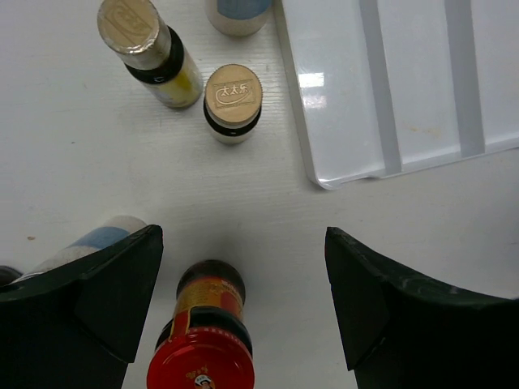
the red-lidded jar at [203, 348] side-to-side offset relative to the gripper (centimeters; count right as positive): -2.4
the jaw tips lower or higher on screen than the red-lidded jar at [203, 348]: higher
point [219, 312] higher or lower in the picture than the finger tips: lower
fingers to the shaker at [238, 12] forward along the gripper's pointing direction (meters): 0.174
